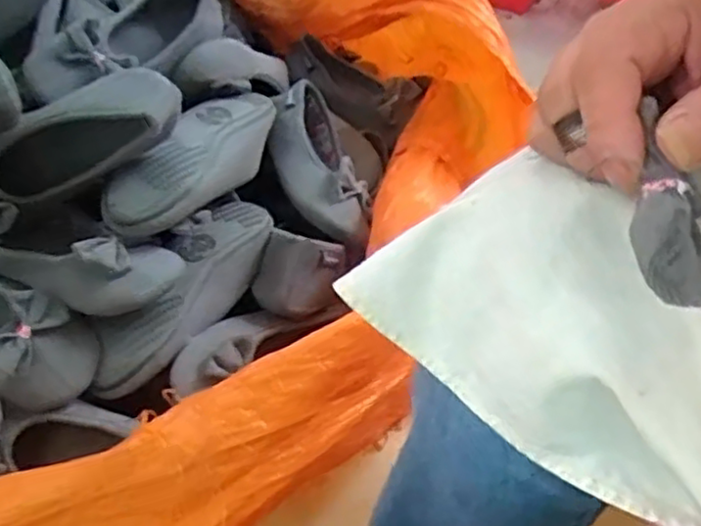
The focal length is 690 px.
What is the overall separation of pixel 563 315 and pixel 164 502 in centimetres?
28.3

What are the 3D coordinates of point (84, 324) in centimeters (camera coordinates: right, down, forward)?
(-22.9, 5.3, 57.8)

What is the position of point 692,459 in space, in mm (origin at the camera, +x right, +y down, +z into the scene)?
(114, 66, 245)

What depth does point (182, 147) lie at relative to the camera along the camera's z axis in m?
0.64

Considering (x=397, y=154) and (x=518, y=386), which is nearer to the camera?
(x=518, y=386)

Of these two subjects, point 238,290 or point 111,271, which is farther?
point 238,290

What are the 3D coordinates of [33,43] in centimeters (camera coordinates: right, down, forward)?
(-30.1, -20.9, 63.7)

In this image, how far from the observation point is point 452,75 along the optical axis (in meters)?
0.92

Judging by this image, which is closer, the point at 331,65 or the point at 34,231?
the point at 34,231

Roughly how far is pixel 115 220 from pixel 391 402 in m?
0.28

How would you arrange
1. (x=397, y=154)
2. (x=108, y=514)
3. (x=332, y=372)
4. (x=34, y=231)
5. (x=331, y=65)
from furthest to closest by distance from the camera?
1. (x=331, y=65)
2. (x=397, y=154)
3. (x=34, y=231)
4. (x=332, y=372)
5. (x=108, y=514)

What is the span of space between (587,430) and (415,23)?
0.65m

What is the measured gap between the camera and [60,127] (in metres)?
0.57

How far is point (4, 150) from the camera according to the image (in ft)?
1.88

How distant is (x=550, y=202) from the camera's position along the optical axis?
0.28m

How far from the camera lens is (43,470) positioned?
1.383 ft

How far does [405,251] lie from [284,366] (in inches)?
7.66

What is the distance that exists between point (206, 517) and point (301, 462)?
73 mm

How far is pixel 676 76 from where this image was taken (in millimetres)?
277

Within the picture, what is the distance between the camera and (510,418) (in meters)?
0.28

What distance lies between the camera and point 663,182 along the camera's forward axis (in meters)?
0.24

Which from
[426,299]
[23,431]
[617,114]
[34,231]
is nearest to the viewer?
[617,114]

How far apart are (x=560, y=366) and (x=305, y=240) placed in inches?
16.51
